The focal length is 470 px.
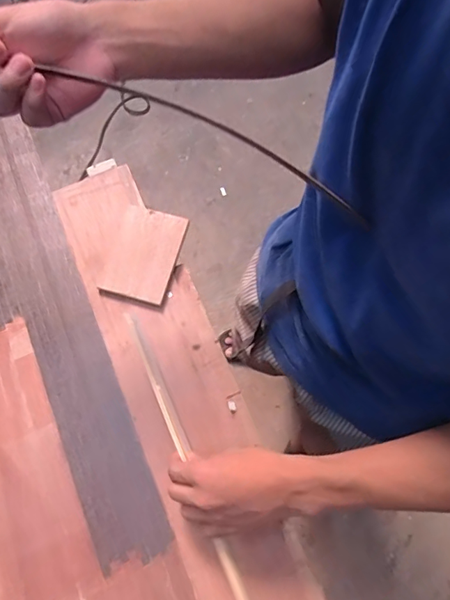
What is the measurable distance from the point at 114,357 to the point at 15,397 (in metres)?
0.128

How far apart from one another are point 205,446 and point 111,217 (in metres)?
0.338

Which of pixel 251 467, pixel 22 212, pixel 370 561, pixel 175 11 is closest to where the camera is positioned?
pixel 175 11

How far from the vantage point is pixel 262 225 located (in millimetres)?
1632

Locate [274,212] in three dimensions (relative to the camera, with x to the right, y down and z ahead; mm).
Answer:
(177, -311, 1657)

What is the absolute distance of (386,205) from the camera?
313 millimetres

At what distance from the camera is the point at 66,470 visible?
550 millimetres

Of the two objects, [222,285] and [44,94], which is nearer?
[44,94]

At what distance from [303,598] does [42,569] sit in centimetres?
28.8

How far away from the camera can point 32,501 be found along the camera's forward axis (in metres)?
0.537

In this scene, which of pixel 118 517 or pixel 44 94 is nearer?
pixel 44 94

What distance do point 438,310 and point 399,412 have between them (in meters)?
0.213

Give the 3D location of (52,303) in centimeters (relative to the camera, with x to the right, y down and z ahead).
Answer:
(-22.8, 0.5, 61.6)

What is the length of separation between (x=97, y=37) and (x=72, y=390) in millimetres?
398

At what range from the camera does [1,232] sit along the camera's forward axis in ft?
2.130

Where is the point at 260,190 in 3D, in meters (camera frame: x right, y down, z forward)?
(0.127, -0.397, 1.688)

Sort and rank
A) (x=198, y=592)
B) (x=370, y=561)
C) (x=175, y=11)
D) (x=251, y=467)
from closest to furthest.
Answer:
(x=175, y=11) → (x=251, y=467) → (x=198, y=592) → (x=370, y=561)

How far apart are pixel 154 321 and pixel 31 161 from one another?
1.026ft

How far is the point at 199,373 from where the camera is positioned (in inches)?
23.09

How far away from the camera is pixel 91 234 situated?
649mm

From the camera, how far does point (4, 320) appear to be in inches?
23.97

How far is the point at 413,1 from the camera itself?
0.230 m

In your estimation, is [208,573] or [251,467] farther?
[208,573]
